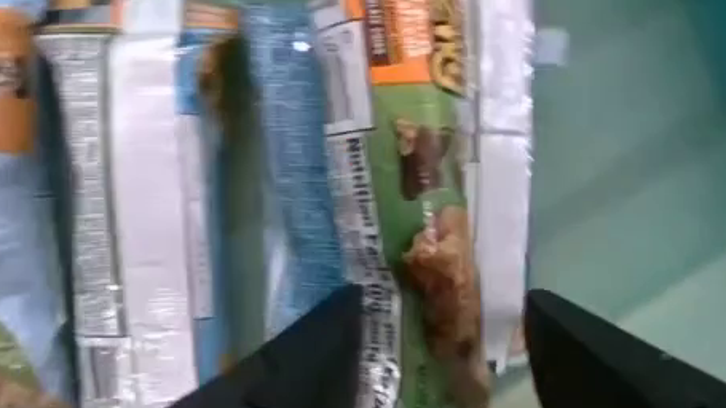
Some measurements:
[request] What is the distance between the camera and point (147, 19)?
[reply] 12.3 cm.
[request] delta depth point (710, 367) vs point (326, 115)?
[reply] 5.0 cm.
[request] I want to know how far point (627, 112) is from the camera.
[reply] 15.6 cm.
